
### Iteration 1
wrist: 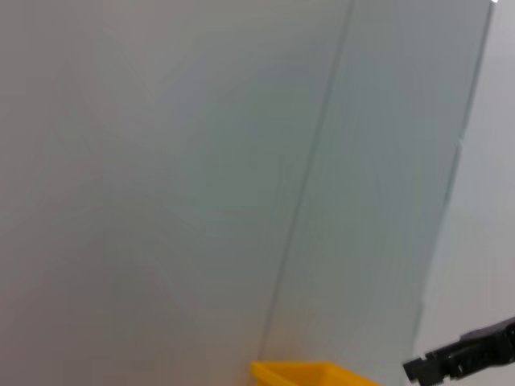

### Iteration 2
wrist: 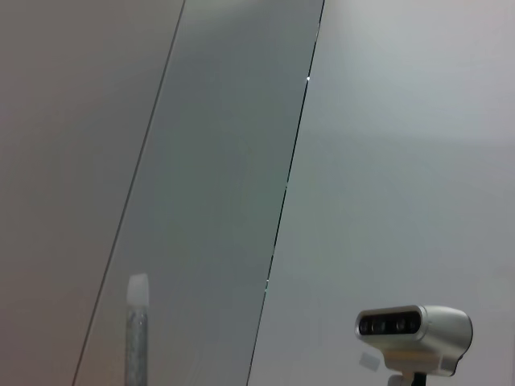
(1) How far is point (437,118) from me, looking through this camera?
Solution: The camera is 85.4 cm from point (437,118).
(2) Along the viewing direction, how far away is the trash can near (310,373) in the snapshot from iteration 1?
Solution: Its depth is about 59.2 cm.
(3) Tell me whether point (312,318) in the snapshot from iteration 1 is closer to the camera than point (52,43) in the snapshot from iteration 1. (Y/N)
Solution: N
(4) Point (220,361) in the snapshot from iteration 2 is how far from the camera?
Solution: It's about 75.3 cm away.
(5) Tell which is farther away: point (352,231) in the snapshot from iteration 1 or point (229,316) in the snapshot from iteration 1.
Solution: point (352,231) in the snapshot from iteration 1
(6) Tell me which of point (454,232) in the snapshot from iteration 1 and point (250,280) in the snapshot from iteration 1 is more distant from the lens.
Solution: Point (454,232) in the snapshot from iteration 1.
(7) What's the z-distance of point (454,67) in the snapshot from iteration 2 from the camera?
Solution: Its depth is about 87.0 cm.
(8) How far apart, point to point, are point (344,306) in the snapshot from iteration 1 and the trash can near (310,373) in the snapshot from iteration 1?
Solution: About 12.2 cm apart.
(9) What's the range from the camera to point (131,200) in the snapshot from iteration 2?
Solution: About 55.7 cm.
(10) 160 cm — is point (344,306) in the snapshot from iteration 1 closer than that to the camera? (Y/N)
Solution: Y
